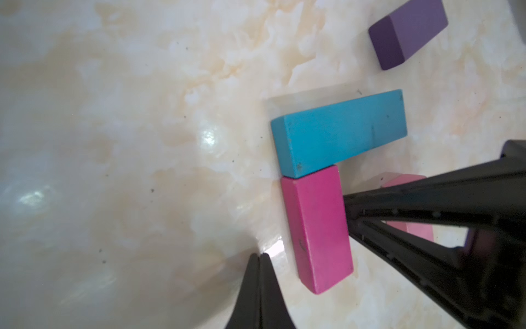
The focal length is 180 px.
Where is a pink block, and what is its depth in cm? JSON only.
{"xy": [313, 195], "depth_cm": 9.3}
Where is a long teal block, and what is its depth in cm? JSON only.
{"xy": [327, 134], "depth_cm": 9.6}
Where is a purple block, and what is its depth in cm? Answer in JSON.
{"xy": [400, 33], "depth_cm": 11.6}
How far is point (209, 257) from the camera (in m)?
0.089
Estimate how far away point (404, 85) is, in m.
0.141
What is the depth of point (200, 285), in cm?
8.8
